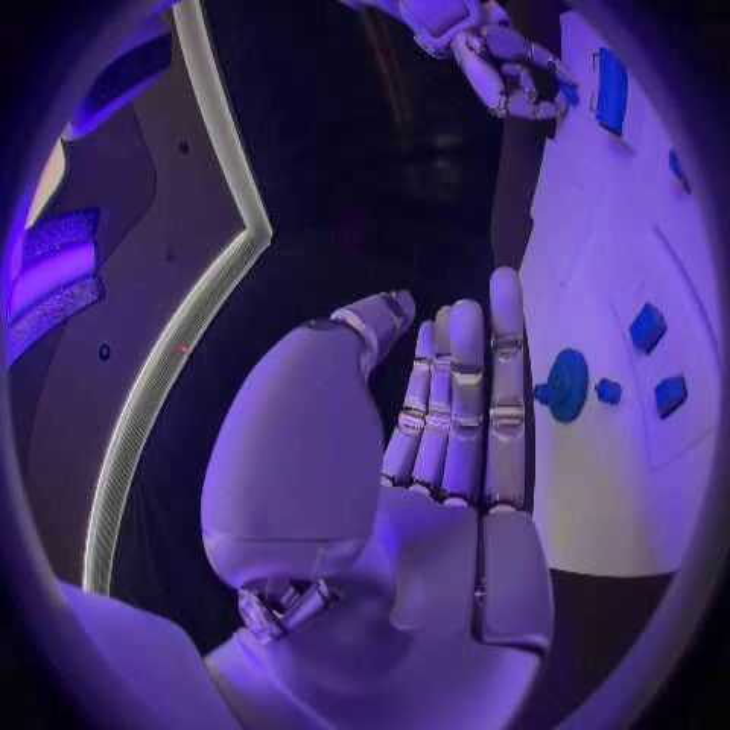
How far off is the surface at (207, 311) from whoever took this picture? Reply in plain English. It's about 111.9 cm away.
Quick check: how far is the surface at (201, 332) from the surface at (224, 244)? Reply in plain English. roughly 49.7 cm
Which is the more distant of the surface at (228, 238) and the surface at (263, 242)? Reply in plain English. My answer is the surface at (263, 242).
Work out how far the surface at (245, 256) is from the camera's viewpoint. Reply in plain English. It's roughly 116.8 cm from the lens.
I need the actual distance from the surface at (263, 242) to the surface at (228, 238), not the on-screen one. Reply in plain English. It comes to 24.3 cm.
How far from the camera would you say the surface at (198, 289) is? Reply in plain English. The surface at (198, 289) sits about 103.9 cm away.
Camera-to-surface at (224, 244) range? Reply in plain English. Maybe 105.6 cm.
How much distance separates the camera from the surface at (201, 332)? Reply in plain English. Looks like 112.9 cm.
